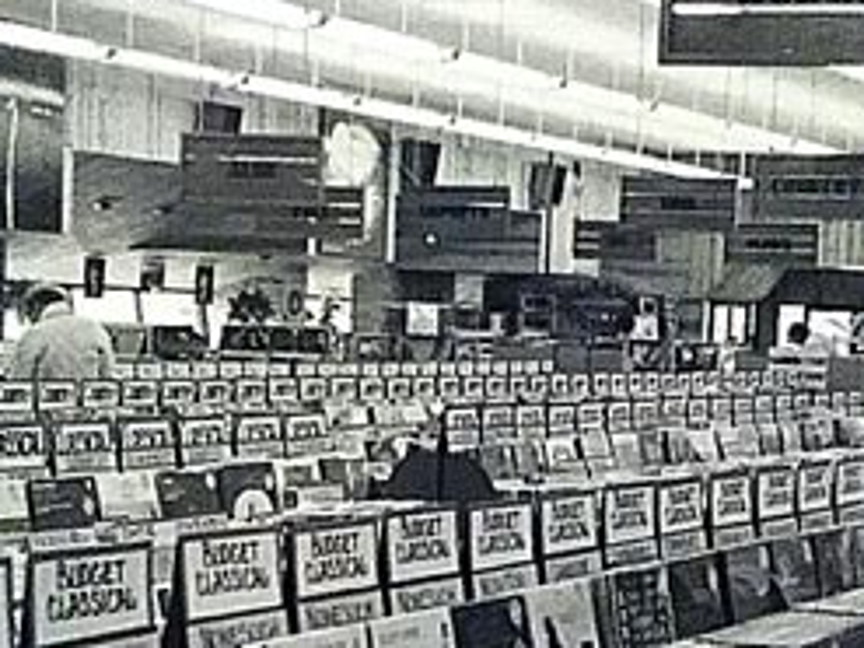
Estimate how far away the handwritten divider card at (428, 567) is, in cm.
482.8
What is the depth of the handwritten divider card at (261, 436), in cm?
878.9
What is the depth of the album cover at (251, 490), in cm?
654.5
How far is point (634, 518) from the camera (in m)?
5.914
